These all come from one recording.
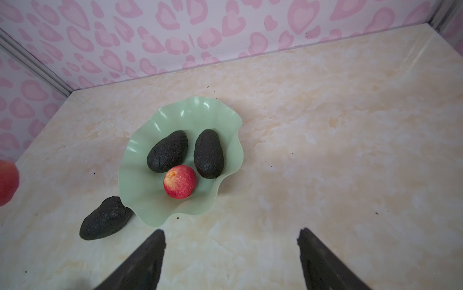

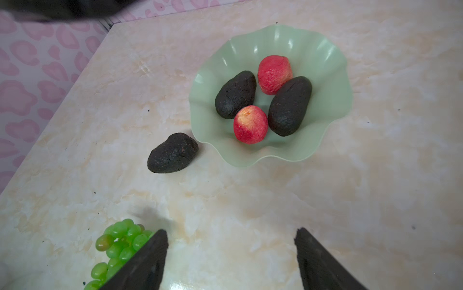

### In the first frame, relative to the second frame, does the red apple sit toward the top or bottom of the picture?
Bottom.

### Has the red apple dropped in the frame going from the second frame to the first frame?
Yes.

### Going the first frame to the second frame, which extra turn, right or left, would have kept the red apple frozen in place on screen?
Right.

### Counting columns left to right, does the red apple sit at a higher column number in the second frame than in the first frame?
Yes.

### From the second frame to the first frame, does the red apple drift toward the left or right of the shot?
Left.

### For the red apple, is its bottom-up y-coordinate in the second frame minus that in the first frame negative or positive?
Positive.

